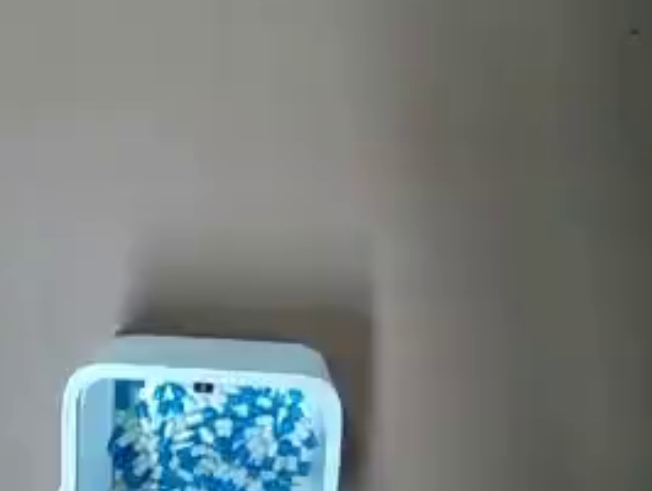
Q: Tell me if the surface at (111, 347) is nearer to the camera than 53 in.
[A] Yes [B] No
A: [A] Yes
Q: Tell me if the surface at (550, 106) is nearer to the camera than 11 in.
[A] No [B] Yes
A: [A] No
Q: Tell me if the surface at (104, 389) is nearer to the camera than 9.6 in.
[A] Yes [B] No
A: [B] No
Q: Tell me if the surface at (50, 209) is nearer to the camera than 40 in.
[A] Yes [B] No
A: [A] Yes
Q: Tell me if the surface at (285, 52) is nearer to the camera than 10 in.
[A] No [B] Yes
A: [A] No
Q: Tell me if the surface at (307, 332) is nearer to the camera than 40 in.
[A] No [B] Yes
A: [B] Yes
